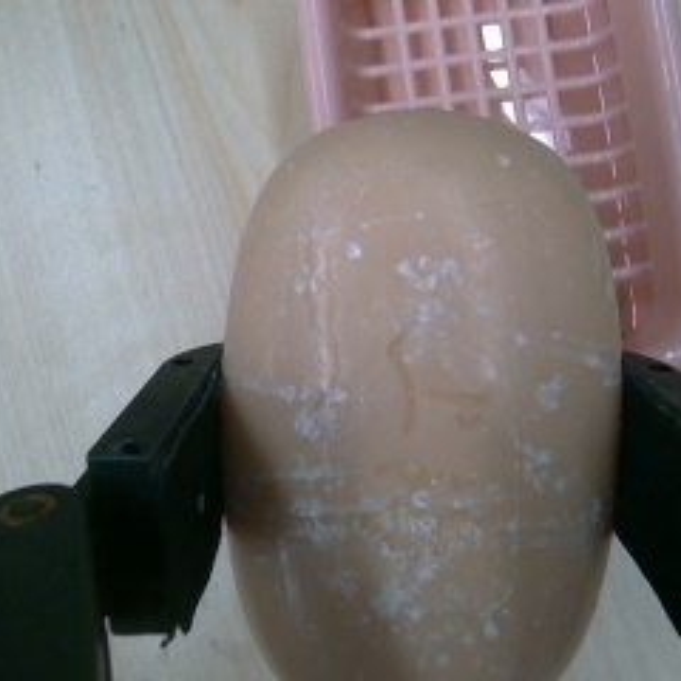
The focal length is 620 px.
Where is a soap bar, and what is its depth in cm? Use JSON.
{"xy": [421, 358], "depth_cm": 6.7}
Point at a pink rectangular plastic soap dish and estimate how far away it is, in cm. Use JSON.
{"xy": [563, 66], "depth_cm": 15.1}
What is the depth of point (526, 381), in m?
0.07
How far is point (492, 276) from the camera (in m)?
0.07
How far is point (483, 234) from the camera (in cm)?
6.8
